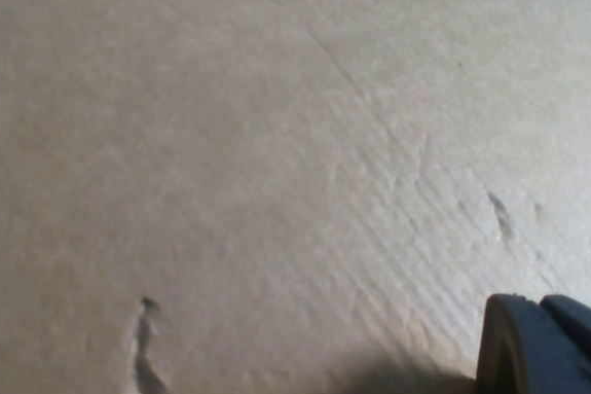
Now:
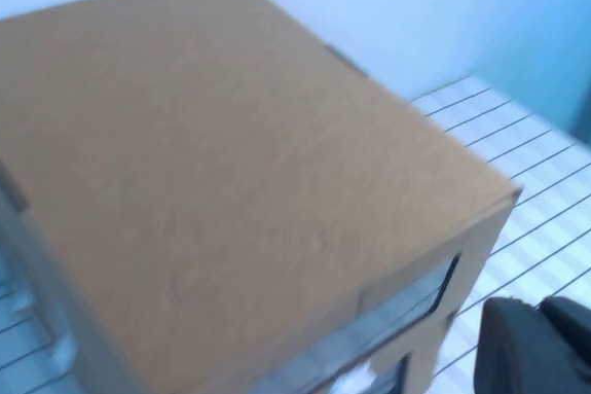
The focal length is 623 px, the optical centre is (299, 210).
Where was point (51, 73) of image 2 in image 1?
out of view
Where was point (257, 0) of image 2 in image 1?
out of view
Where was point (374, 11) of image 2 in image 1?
out of view
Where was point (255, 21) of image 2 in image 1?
out of view
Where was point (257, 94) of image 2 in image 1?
out of view
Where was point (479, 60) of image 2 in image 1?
out of view
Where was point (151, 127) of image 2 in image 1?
out of view
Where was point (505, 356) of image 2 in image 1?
on the gripper
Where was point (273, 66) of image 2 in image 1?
out of view
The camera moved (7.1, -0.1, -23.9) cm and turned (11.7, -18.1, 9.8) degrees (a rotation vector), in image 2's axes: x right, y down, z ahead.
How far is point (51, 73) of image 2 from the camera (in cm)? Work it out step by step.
Same point in image 1: out of view, so can't triangulate
Estimated depth ≈ 47.3 cm
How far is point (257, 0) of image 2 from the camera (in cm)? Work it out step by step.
Same point in image 1: out of view, so can't triangulate
Estimated depth ≈ 57.0 cm
